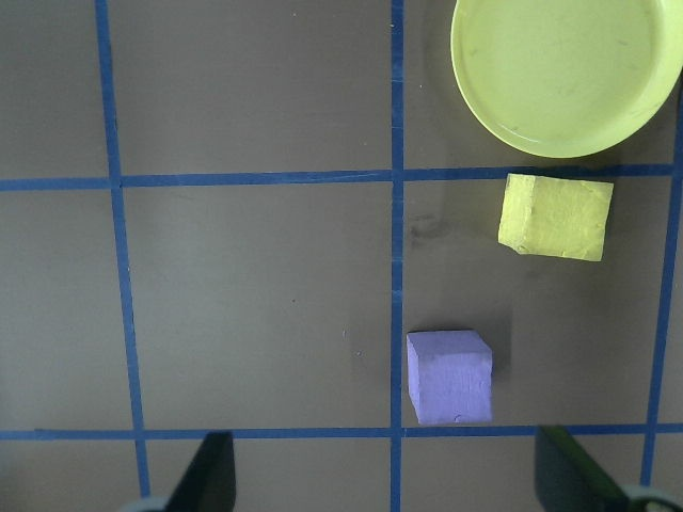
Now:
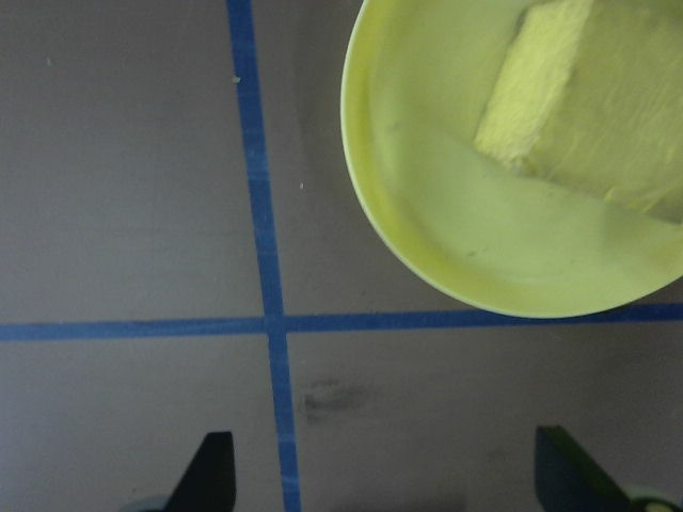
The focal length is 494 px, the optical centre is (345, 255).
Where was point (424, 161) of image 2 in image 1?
[490, 72]
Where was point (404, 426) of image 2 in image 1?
[473, 250]
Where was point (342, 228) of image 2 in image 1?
[441, 113]
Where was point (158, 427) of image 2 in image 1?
[316, 248]
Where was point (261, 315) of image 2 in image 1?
[390, 168]
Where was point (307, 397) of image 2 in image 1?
[413, 228]
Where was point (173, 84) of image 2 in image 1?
[356, 28]
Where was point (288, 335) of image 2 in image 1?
[405, 182]
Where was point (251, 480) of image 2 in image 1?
[371, 292]
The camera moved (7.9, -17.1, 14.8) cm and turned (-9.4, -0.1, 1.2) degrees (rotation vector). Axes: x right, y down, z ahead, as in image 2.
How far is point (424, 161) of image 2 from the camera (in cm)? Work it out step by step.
In image 1: (490, 72)
Lens distortion: small
Without the rotation = (490, 72) rotated by (9.4, 0.1, -1.2) degrees = (498, -31)
Shift in y = -31 - 161 = -192 px
Pixels from centre = -31 - 255 = -286 px
Depth = (focal length * move down - pixels from centre * move ahead) / shift = (494 * (-17.1) - (-286) * 14.8) / (-192) = (-8447.4 - (-4232.8)) / (-192) = -4214.6 / (-192) = 22.0 cm
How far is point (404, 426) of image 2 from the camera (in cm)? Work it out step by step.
In image 1: (473, 250)
Lens distortion: small
Without the rotation = (473, 250) rotated by (9.4, 0.1, -1.2) degrees = (475, 165)
Shift in y = 165 - 426 = -261 px
Pixels from centre = 165 - 255 = -90 px
Depth = (focal length * move down - pixels from centre * move ahead) / shift = (494 * (-17.1) - (-90) * 14.8) / (-261) = (-8447.4 - (-1332)) / (-261) = -7115.4 / (-261) = 27.3 cm
